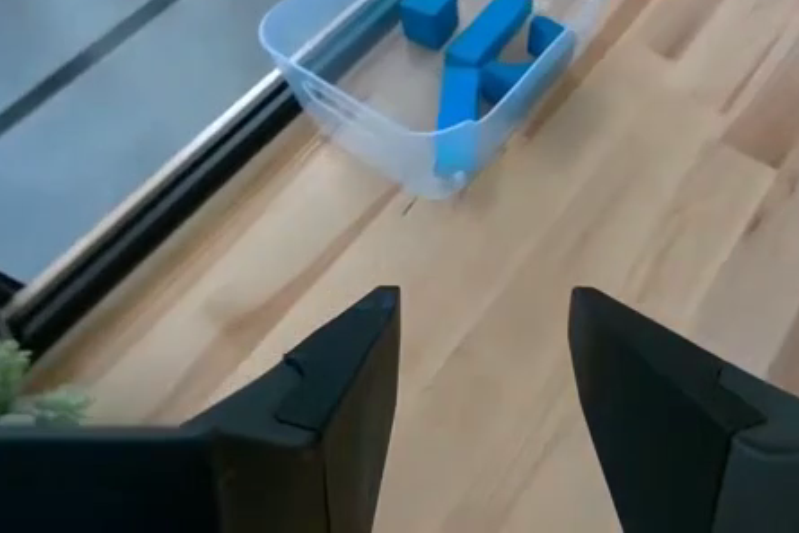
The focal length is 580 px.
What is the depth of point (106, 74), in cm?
173.4
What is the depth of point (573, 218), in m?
0.346
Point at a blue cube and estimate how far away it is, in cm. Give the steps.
Location: (428, 6)
Edges: (403, 0), (454, 26)
Size in the image = √((454 - 403)² + (26 - 0)²) = 57 px
Actual size ≈ 4.0 cm
Depth = focal length × actual size / size in the image = 580 × 4.0 / 57 = 40.7 cm
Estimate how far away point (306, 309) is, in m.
0.327
